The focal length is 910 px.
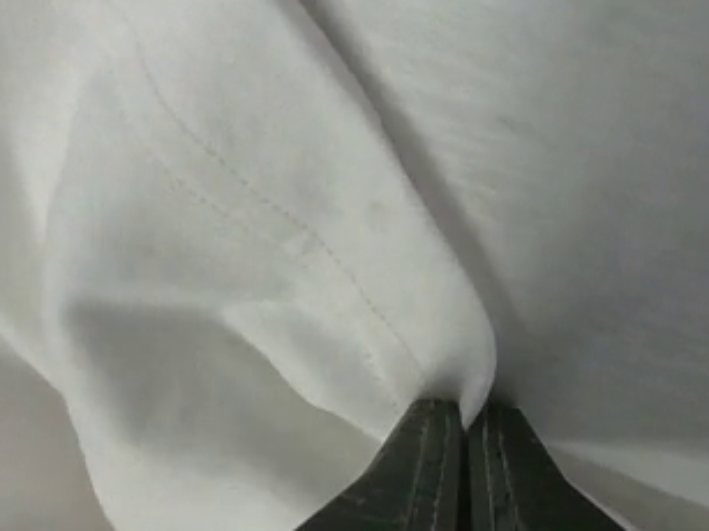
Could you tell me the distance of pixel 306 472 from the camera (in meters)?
0.154

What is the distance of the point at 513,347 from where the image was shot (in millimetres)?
133

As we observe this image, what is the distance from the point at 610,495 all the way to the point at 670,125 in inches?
2.96

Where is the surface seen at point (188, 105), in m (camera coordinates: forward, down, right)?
(0.123, -0.021, -0.021)

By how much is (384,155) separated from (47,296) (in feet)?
0.229

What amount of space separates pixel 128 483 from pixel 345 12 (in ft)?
0.341

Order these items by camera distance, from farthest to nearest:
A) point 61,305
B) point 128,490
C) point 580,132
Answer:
point 128,490
point 61,305
point 580,132

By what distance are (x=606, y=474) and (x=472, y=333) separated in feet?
0.128

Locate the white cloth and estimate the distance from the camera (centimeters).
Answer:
(266, 273), 13.5 centimeters

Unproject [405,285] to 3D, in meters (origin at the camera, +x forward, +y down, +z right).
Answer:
(0.127, 0.003, 0.007)

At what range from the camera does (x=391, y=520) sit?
0.089 meters

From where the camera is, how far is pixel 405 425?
0.405 ft

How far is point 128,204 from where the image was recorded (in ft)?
0.446

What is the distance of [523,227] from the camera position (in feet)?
0.381

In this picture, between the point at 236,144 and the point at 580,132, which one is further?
the point at 236,144

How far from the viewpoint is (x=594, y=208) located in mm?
110

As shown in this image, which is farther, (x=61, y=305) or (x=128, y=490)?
(x=128, y=490)

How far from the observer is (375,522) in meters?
0.089
